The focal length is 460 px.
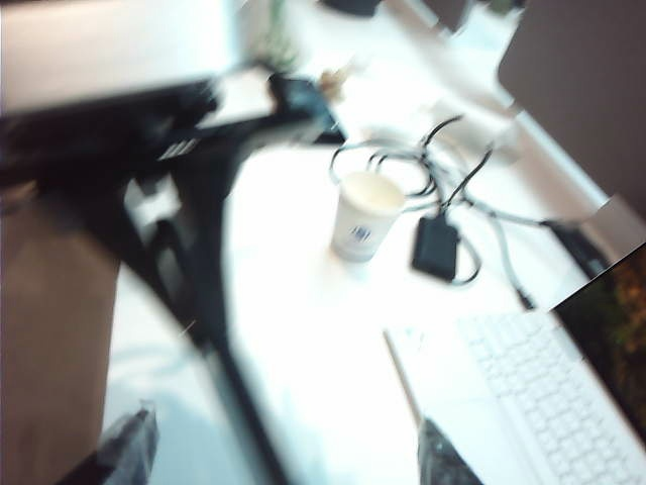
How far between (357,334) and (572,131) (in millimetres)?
569

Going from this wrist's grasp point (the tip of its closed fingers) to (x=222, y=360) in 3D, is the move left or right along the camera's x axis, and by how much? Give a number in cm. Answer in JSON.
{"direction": "left", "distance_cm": 3.0}

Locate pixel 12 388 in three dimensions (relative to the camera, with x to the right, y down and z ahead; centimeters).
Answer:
(-75.0, 34.9, 108.8)

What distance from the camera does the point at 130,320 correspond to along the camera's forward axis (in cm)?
41.4

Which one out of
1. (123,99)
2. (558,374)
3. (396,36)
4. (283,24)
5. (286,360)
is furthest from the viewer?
(396,36)

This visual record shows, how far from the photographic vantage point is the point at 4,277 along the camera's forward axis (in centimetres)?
128.2

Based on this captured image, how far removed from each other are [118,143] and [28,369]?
1220 mm

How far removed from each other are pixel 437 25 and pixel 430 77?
32.3 cm

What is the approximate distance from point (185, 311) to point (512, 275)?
485mm

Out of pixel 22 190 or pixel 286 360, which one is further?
pixel 286 360

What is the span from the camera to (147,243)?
0.175 m

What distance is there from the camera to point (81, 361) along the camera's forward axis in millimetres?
1172

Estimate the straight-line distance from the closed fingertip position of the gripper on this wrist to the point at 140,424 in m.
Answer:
0.028

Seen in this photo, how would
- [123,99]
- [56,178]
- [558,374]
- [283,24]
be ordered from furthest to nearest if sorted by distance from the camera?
[283,24] → [558,374] → [56,178] → [123,99]

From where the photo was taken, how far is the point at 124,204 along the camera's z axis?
0.173 meters

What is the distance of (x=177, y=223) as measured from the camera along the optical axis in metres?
0.180

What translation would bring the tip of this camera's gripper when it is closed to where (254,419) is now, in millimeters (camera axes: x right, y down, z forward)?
(-16, 23, 58)

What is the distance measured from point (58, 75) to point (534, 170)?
0.797 metres

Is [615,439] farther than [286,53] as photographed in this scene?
No

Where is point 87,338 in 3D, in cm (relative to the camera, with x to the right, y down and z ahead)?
(-63.6, 25.8, 121.4)

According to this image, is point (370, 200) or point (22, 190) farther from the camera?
point (370, 200)

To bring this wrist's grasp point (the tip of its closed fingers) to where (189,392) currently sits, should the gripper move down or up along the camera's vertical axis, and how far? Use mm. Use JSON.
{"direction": "down", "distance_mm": 87}

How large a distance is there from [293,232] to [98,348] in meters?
0.913

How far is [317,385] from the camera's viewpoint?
410 mm

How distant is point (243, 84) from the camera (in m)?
0.771

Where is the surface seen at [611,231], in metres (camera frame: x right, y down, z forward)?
(0.407, -0.013, 0.665)

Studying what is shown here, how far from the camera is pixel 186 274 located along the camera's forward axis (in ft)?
0.583
